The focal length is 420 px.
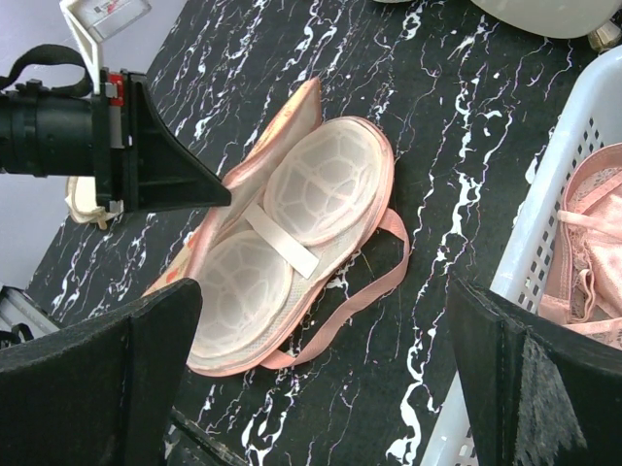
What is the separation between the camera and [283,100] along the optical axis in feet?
1.919

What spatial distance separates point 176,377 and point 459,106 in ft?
1.289

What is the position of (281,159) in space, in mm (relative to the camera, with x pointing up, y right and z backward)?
(75, -29, -437)

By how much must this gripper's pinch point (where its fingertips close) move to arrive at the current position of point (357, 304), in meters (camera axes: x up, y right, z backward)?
(-0.048, 0.040, -0.244)

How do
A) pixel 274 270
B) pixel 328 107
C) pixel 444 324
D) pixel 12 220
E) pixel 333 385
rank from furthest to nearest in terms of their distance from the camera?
pixel 12 220
pixel 328 107
pixel 274 270
pixel 333 385
pixel 444 324

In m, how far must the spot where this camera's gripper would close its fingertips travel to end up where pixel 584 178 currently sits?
0.189

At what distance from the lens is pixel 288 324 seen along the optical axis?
1.343 feet

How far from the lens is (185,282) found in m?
0.138

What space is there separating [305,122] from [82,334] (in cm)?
38.3

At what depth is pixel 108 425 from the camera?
9.1 centimetres

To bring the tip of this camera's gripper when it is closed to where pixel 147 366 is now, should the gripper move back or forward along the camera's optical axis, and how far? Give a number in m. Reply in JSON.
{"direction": "back", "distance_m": 0.040}

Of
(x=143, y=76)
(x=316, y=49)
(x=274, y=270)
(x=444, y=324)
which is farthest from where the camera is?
(x=316, y=49)

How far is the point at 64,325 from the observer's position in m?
0.660

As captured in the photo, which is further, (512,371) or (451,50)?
(451,50)

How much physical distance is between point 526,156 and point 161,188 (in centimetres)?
31.2

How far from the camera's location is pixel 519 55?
0.407 metres

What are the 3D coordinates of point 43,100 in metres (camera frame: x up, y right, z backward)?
(0.086, -0.173, -0.288)

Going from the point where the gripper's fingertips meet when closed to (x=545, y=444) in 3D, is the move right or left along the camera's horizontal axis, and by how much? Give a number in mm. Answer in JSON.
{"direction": "right", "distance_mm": 41}

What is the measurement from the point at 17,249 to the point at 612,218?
2.951ft

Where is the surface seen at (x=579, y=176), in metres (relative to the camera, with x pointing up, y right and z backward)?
(0.034, 0.159, -0.236)

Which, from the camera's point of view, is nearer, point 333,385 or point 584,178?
point 584,178

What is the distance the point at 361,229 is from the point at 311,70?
28.4cm

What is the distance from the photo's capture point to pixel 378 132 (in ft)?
1.412

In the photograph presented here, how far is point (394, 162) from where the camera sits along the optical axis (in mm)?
441

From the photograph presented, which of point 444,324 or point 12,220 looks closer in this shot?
point 444,324

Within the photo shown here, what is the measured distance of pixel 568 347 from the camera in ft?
0.259

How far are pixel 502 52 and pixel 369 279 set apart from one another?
0.271 meters
